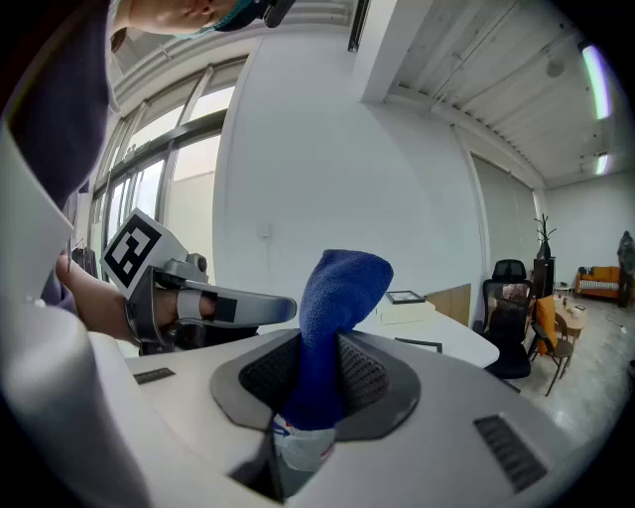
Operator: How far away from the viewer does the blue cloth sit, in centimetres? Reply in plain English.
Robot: It's 10.4 cm away.
